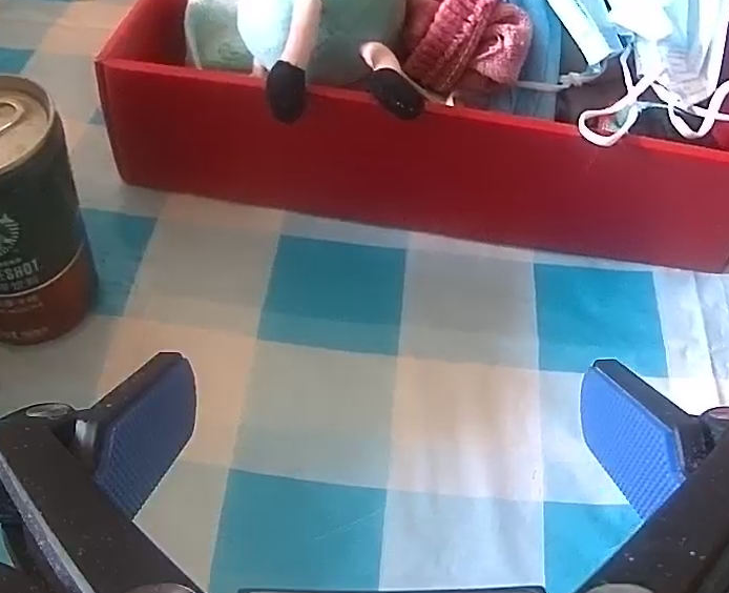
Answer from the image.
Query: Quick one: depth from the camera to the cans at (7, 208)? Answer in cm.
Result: Looks like 23.1 centimeters.
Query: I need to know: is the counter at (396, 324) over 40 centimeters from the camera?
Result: no
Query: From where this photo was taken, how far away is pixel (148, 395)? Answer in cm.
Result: That's 11.7 centimeters.
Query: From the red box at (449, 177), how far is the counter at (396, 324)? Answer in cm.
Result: Best guess: 6.2 centimeters.
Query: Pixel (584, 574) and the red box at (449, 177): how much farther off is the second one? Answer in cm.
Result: The red box at (449, 177) is farther by 6.1 centimeters.
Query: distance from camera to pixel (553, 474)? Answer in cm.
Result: 27.3 centimeters or so.
